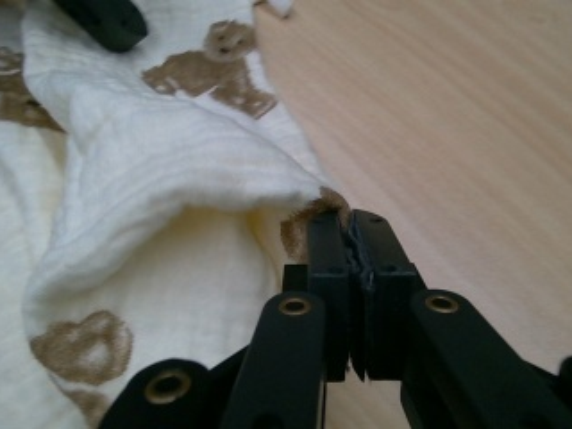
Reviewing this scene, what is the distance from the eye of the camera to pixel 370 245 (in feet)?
0.274

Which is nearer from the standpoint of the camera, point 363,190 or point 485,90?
point 363,190

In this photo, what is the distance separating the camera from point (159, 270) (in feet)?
0.463

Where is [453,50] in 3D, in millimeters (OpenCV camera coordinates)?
(95, -93, 214)

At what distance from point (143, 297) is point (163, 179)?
4.3cm

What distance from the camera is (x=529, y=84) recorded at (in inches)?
7.98

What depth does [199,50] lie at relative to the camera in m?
0.210

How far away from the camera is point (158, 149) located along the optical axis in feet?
0.440

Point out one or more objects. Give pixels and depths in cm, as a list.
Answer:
- cloth [156, 152]: 13.4 cm

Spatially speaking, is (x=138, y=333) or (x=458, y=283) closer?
(x=138, y=333)

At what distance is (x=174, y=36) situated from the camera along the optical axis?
0.215 m

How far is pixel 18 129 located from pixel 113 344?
4.67 inches

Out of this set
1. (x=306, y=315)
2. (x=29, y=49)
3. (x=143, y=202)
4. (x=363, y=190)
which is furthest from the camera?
(x=29, y=49)

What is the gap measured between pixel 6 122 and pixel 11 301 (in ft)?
0.305

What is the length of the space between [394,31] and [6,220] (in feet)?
0.702

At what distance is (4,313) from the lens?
134mm

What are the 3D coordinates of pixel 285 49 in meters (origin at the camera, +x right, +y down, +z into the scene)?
(0.000, -0.091, 0.213)

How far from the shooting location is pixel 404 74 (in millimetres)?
205
